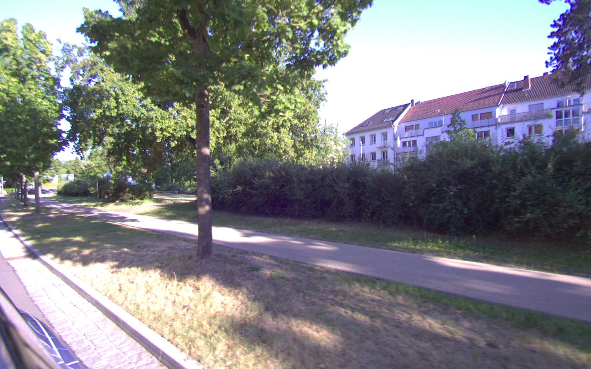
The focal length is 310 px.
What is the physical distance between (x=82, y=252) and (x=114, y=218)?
13128mm

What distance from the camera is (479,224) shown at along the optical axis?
7842 millimetres

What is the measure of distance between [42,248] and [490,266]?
14350mm

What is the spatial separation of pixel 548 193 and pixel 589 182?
2.74 feet

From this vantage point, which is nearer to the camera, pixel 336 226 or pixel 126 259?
pixel 126 259

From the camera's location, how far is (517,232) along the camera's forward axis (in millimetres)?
6140

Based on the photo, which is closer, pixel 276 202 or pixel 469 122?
pixel 276 202

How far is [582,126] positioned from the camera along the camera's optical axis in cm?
3614

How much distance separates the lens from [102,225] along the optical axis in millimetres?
18635

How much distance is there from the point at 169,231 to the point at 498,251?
1251 cm

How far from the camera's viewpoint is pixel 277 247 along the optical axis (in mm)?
9381

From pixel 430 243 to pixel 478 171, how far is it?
2.03m

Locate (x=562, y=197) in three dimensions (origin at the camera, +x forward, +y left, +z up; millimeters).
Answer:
(5644, -4989, -245)

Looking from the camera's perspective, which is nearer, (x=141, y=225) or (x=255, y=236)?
(x=255, y=236)

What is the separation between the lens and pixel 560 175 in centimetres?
695

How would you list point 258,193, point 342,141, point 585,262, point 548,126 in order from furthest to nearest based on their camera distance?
1. point 342,141
2. point 548,126
3. point 258,193
4. point 585,262

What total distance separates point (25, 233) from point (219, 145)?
10528 millimetres

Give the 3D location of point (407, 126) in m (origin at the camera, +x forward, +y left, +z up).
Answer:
(54.92, -20.89, 9.95)

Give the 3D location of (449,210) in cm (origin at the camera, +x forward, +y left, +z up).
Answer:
(712, -367, -60)

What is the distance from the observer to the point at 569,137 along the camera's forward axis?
3700 centimetres

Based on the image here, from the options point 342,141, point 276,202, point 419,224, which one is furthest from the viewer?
point 342,141

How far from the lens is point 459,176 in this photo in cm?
712

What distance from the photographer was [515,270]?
19.4 ft
